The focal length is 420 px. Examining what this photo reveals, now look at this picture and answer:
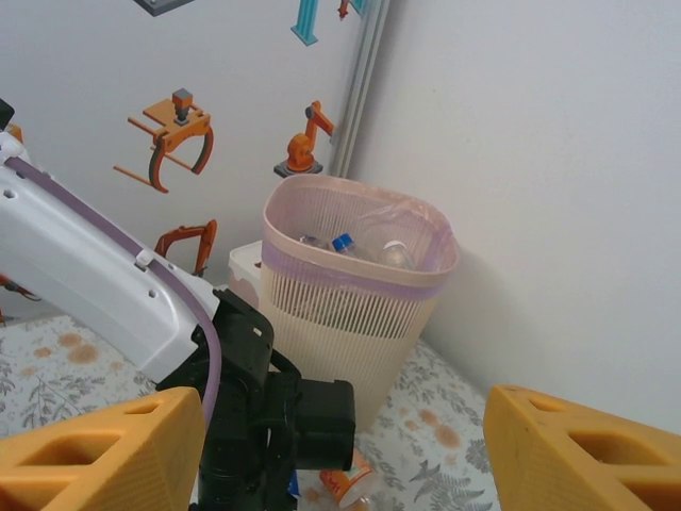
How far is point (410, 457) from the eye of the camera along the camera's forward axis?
603mm

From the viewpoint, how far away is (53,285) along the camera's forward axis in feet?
0.815

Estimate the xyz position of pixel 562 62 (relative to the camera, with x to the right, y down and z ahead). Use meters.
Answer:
(0.328, -0.286, 0.618)

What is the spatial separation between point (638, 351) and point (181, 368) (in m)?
0.618

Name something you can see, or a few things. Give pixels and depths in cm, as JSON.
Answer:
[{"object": "bin", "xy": [355, 313], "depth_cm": 50.1}]

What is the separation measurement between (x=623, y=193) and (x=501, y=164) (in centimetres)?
19.2

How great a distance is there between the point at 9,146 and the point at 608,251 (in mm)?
686

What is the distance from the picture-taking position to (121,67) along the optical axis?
0.626 metres

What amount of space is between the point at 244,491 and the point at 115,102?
1.958 feet

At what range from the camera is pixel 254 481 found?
318mm

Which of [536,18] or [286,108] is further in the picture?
[286,108]

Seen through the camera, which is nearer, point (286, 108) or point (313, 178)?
point (313, 178)

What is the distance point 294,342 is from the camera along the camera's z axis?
534mm

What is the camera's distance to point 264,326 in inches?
12.89

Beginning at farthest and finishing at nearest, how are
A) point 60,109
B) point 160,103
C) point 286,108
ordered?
point 286,108 → point 160,103 → point 60,109

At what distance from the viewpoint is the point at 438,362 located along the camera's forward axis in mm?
799

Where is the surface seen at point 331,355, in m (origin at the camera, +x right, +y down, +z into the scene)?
(-0.013, 0.129, 0.538)

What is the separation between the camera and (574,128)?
0.617 metres
